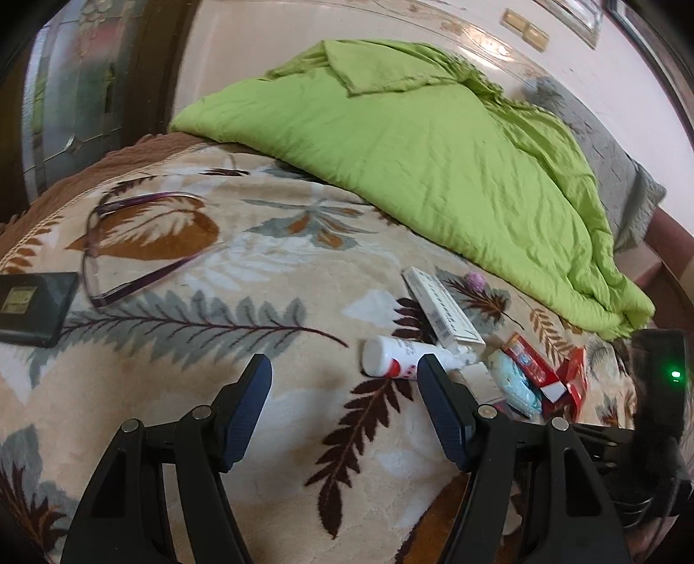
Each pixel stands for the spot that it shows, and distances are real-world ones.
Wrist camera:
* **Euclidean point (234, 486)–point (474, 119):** 26 inches
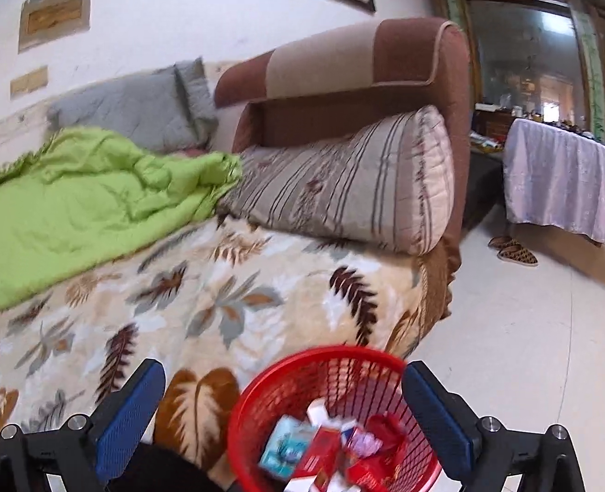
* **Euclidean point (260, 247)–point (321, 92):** 19 inches
